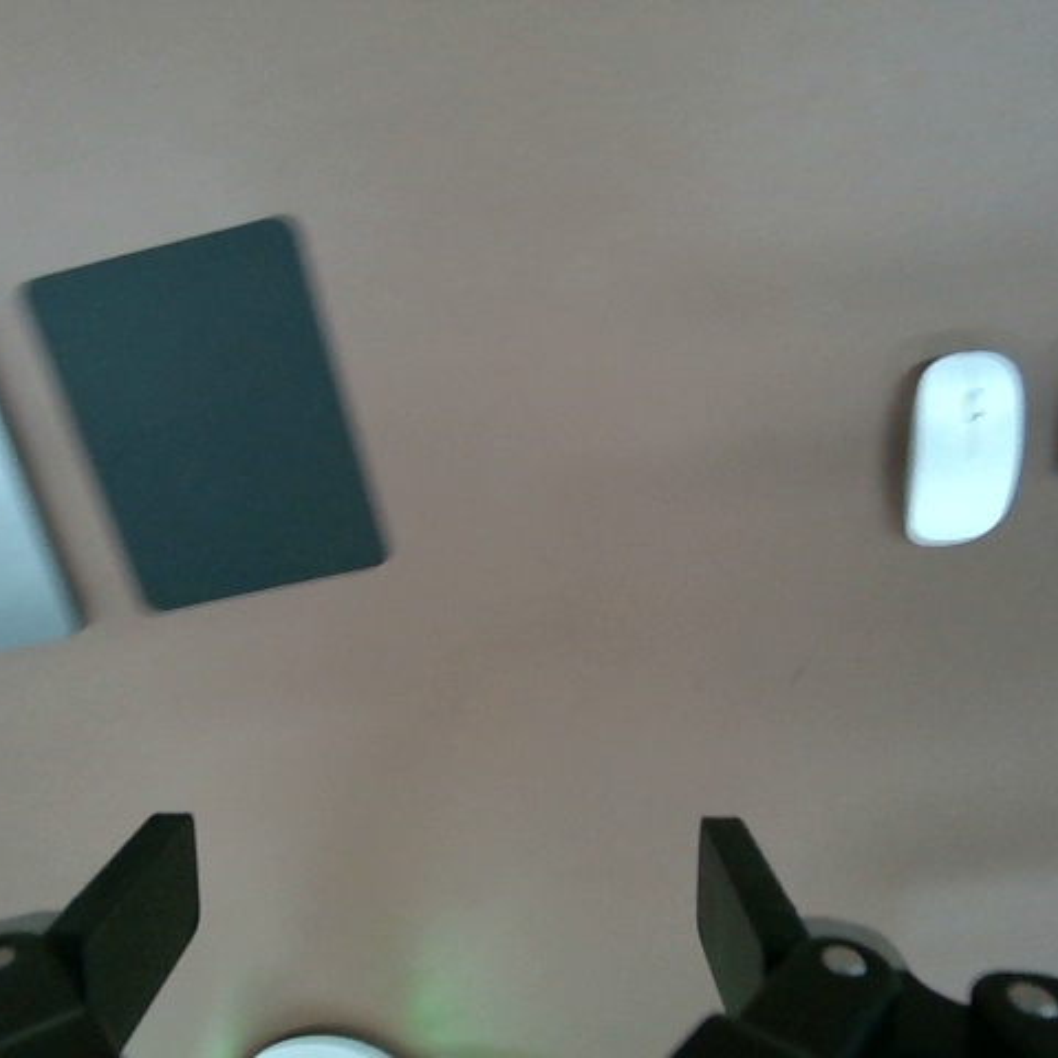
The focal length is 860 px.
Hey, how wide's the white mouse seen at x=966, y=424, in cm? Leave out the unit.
6.4
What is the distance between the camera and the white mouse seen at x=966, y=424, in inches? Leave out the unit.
18.8
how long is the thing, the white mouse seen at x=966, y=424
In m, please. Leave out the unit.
0.114
